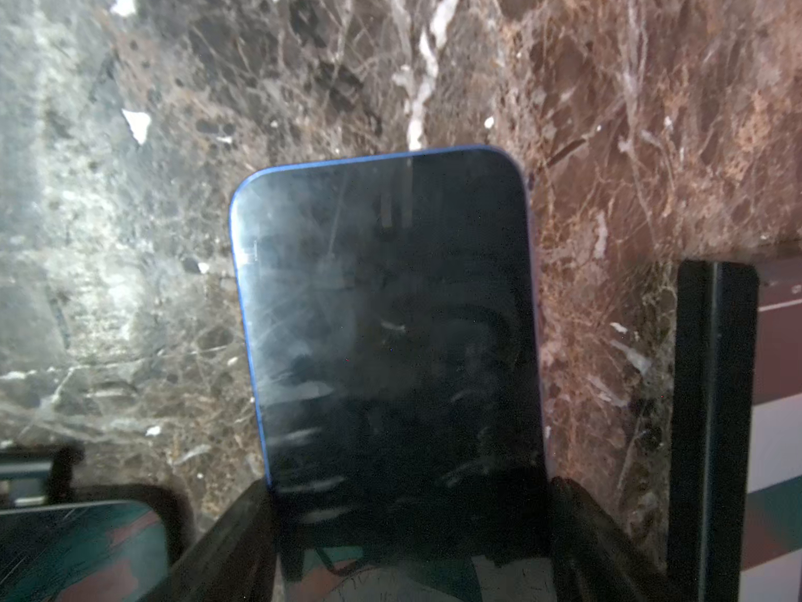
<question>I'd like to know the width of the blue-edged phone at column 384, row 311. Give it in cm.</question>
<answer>About 7.0 centimeters.</answer>
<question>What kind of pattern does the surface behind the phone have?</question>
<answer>Marbled, with pale veins</answer>
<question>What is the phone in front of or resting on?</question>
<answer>It is on a brown and grey stone-like surface.</answer>
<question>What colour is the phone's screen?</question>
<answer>Black</answer>
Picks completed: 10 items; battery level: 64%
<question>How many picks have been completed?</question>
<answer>10 items</answer>
